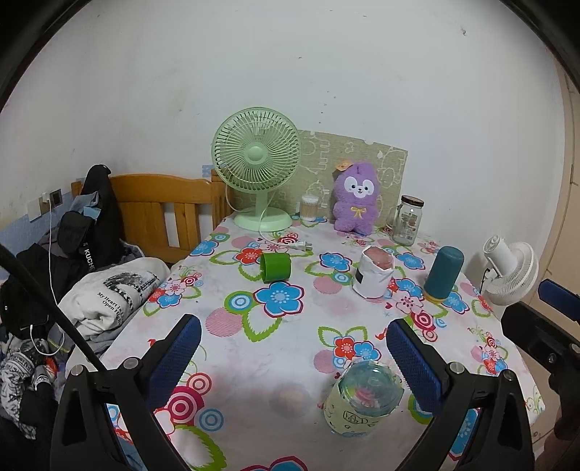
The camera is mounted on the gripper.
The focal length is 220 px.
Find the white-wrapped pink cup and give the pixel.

column 375, row 272

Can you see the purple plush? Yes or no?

Yes

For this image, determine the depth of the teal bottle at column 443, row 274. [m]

~0.351 meters

